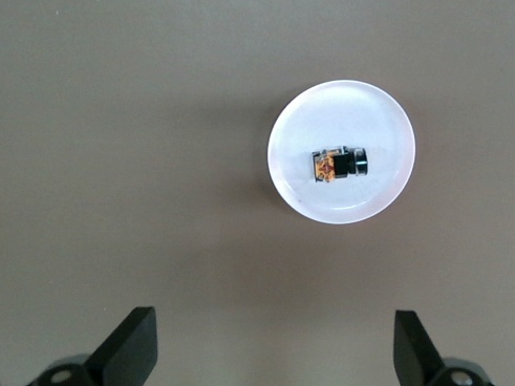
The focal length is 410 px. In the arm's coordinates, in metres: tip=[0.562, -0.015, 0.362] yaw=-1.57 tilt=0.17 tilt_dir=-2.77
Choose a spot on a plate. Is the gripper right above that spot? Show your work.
Plate: at (352, 113)
Going straight down, the gripper lands at: (276, 143)
Gap right in the picture ≈ 0.096 m
Gap up in the picture ≈ 0.035 m
Picture right, in the arm's axes = (cos(yaw), sin(yaw)) = (cos(-1.57), sin(-1.57)) = (0.001, -1.000)
Picture up, in the arm's axes = (-sin(yaw), cos(yaw)) = (1.000, 0.001)
Move = gap right · picture right + gap up · picture up = 0.096 · (0.001, -1.000) + 0.035 · (1.000, 0.001) = (0.035, -0.096) m
Goal = tip + move = (0.562, -0.015) + (0.035, -0.096) = (0.597, -0.111) m
Distance to move = √(0.035² + (-0.096)²) = 0.102 m
Lined up (within 0.02 m)? 0.102 ≥ 0.02, so no
